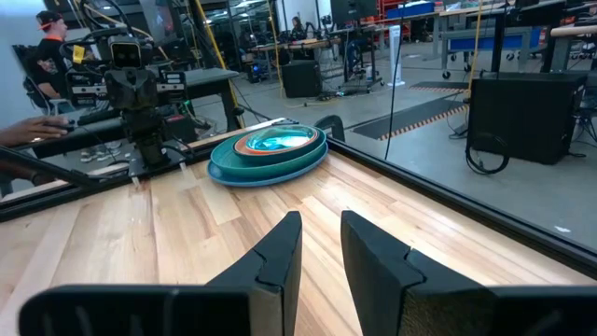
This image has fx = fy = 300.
### From this vantage point, how far off is pixel x=539, y=118?
189 cm

### Identify the one closer to the camera: pixel x=409, y=250 or pixel x=540, y=80.
pixel x=409, y=250

### Which is farther away in this picture, pixel x=415, y=77 or pixel x=232, y=191?
pixel x=415, y=77

